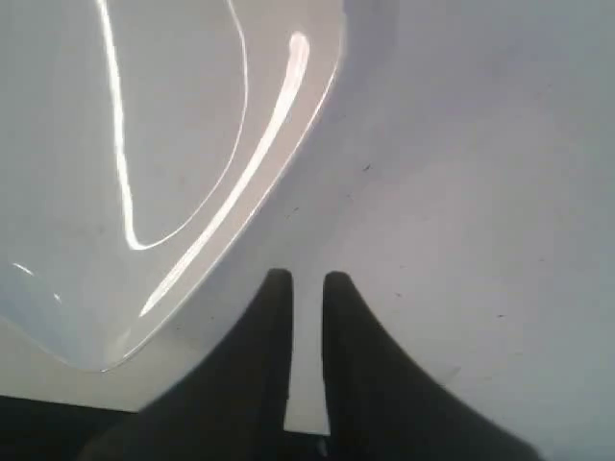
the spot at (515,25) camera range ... 0.19 m
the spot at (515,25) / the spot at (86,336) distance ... 0.26 m
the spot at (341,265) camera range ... 0.22 m
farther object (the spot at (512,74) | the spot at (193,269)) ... the spot at (193,269)
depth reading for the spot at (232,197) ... 0.23 m
